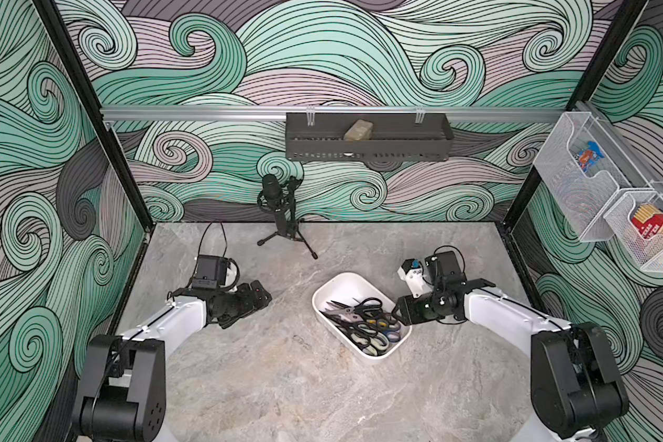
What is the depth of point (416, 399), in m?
0.876
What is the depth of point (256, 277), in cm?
110.6
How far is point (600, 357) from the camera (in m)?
0.484
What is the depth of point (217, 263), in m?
0.769
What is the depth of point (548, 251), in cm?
108.4
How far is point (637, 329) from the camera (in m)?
0.798
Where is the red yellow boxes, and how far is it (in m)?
(651, 222), 0.671 m
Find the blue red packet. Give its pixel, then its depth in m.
(591, 152), 0.851 m
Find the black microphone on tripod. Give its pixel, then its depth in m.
(278, 194), 0.982 m
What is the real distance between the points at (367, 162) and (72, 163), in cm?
76.6
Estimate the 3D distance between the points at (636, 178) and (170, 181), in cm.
115.3
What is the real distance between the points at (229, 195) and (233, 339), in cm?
48.3
